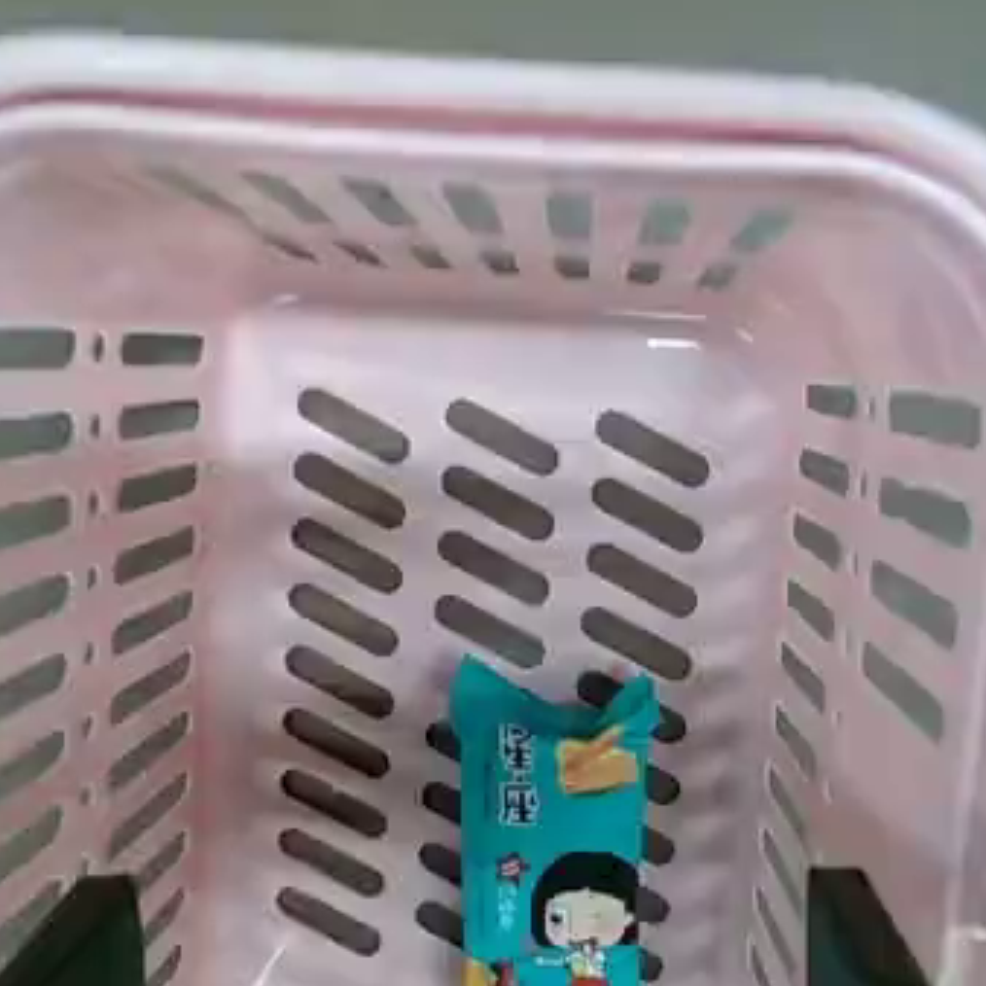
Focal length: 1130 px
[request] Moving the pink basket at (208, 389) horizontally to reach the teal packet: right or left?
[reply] right
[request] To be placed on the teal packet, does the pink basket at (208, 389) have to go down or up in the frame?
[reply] down
